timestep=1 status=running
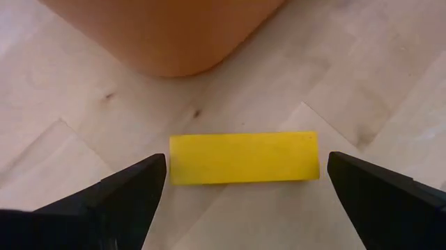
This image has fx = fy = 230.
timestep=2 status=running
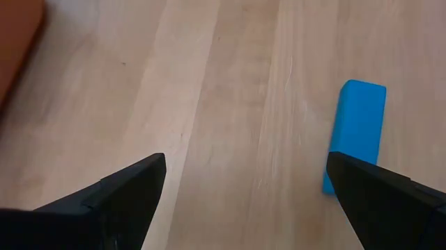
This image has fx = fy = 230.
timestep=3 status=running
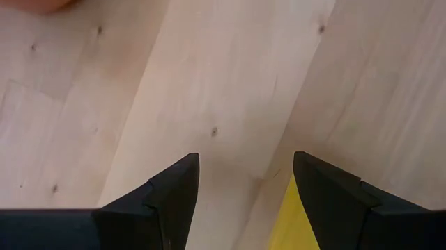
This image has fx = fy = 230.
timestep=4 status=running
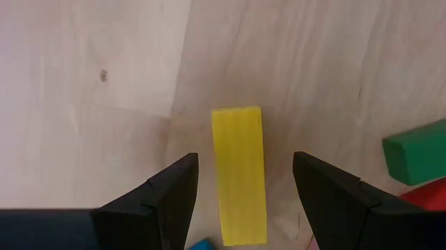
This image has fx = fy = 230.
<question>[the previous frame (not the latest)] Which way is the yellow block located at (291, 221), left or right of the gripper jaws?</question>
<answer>Right.</answer>
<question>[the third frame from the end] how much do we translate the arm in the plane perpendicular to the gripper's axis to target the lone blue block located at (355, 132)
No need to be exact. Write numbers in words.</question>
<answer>Right seven centimetres, up one centimetre.</answer>
